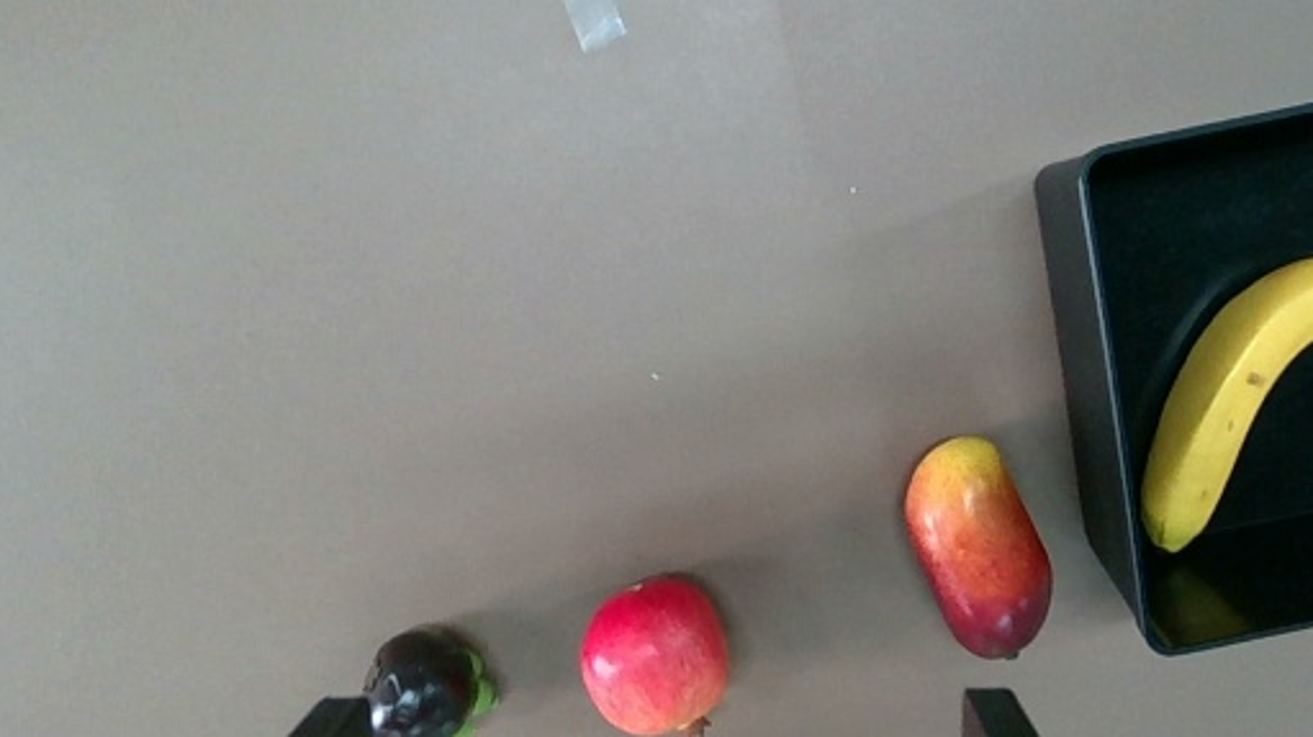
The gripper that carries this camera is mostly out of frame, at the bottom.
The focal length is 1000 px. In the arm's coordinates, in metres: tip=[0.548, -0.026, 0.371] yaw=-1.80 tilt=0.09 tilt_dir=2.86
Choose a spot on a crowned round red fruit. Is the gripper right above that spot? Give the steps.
Crowned round red fruit: pixel (653, 648)
Where the gripper would land: (722, 332)
Offset right in the image ~ -0.036 m
Offset up in the image ~ -0.149 m
Image right, in the arm's axes = (cos(yaw), sin(yaw)) = (cos(-1.80), sin(-1.80)) = (-0.227, -0.974)
Image up, in the arm's axes = (-sin(yaw), cos(yaw)) = (0.974, -0.227)
Move = offset right * image right + offset up * image up = -0.036 * (-0.227, -0.974) + (-0.149) * (0.974, -0.227) = (-0.137, 0.069) m
Goal = tip + move = (0.548, -0.026) + (-0.137, 0.069) = (0.411, 0.043) m
Distance to move = sqrt((-0.137)**2 + 0.069**2) = 0.153 m
Lined up (within 0.02 m)? 0.153 >= 0.02, so no
